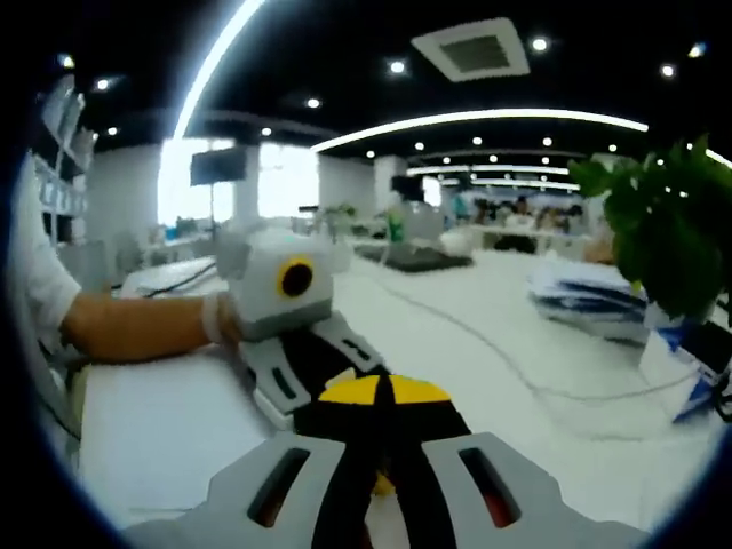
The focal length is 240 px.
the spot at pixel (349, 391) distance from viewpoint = 8.7 cm
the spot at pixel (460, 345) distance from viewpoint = 25.5 cm
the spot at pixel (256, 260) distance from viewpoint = 13.1 cm
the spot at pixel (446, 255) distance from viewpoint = 67.0 cm
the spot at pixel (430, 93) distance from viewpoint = 294.6 cm
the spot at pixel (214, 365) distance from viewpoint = 19.9 cm
